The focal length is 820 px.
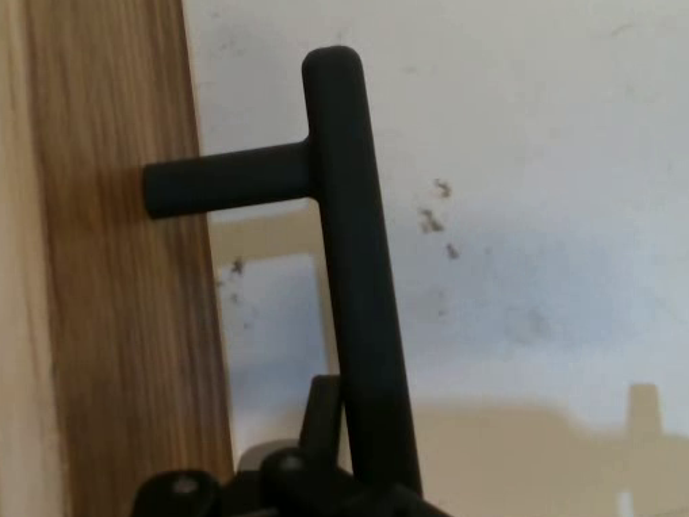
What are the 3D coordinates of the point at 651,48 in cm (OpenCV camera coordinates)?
(9.6, -6.6, 25.4)

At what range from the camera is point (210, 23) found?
0.28 m

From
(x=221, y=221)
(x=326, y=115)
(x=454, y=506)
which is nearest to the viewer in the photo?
(x=326, y=115)

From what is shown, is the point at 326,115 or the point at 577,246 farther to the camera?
the point at 577,246

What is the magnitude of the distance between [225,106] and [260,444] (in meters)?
0.11

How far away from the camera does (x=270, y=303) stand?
0.859 feet

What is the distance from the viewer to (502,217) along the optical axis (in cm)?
25.4

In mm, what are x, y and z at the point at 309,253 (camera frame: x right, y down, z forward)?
(-11, -2, 262)

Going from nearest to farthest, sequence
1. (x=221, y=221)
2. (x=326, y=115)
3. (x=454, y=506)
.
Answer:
(x=326, y=115) < (x=454, y=506) < (x=221, y=221)

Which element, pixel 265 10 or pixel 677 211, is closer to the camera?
pixel 677 211

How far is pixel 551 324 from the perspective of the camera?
0.25 metres

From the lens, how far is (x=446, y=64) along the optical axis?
0.865 feet

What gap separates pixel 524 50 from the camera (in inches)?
10.25

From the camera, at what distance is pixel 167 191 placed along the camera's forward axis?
0.20 metres

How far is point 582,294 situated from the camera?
24.7 cm

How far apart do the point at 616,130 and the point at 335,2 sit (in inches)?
3.96

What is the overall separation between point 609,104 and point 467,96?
44mm

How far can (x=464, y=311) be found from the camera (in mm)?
252

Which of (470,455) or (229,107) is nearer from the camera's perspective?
(470,455)

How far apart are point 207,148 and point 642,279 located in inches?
5.67

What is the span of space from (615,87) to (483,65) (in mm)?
41

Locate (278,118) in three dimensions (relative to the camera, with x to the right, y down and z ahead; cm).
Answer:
(-2.2, -4.6, 27.0)
